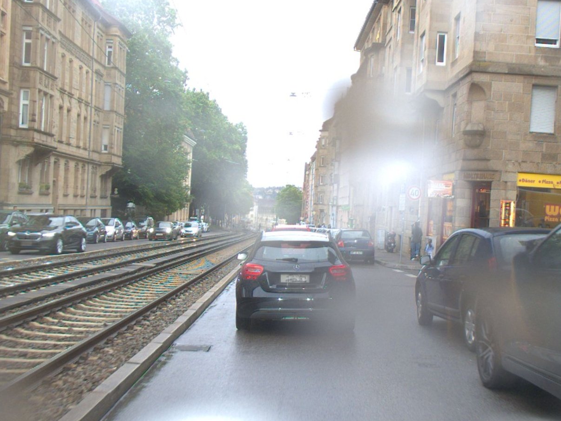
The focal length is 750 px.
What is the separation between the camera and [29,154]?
45.3 m

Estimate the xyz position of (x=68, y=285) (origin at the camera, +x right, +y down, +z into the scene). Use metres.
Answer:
(-4.35, 1.48, 15.59)

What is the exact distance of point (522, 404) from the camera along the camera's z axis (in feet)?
21.1

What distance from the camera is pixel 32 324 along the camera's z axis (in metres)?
10.9

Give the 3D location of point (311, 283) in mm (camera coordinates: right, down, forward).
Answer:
(435, 973, 10420)

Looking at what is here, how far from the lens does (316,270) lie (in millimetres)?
10418

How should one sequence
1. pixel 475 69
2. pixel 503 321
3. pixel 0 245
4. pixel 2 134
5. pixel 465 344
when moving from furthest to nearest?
pixel 2 134 > pixel 0 245 > pixel 475 69 > pixel 465 344 > pixel 503 321

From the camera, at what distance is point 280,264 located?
10.4 metres

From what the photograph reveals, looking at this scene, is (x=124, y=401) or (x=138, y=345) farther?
(x=138, y=345)

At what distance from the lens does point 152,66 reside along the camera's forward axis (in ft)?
237

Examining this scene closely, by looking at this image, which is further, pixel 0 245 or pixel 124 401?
pixel 0 245

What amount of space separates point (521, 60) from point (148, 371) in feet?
80.8

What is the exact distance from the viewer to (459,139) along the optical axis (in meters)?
30.4

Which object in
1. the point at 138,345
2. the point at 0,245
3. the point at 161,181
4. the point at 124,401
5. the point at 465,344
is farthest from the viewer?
the point at 161,181

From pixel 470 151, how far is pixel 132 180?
155 feet

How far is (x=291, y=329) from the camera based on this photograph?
10493 mm

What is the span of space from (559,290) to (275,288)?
5266 millimetres

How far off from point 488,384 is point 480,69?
2302cm

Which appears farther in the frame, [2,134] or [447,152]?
[2,134]

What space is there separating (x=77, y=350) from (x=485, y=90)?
23610 mm

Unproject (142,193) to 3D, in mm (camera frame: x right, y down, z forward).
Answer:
(-13040, -1492, 71567)

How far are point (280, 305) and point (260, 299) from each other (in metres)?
0.29

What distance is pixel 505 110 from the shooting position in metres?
28.6
